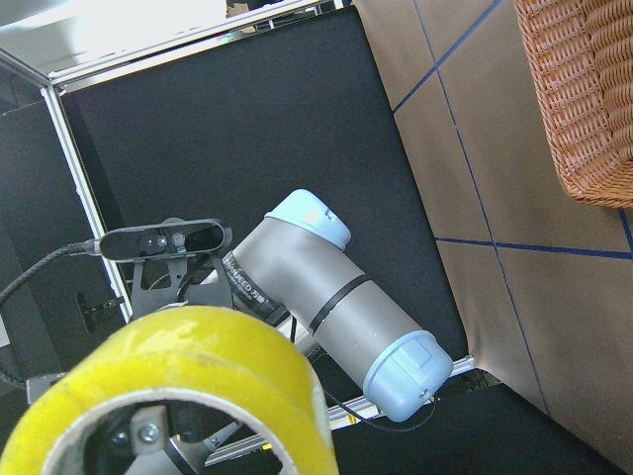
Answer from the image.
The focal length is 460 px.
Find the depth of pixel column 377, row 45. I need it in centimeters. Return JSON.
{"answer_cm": 128.2}

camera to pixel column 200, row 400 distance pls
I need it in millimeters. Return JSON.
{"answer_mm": 186}

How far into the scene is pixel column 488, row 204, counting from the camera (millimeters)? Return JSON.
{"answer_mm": 947}

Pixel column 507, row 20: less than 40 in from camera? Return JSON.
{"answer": true}

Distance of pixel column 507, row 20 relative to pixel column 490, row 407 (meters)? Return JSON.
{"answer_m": 0.859}

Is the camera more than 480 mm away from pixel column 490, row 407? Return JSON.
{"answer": true}

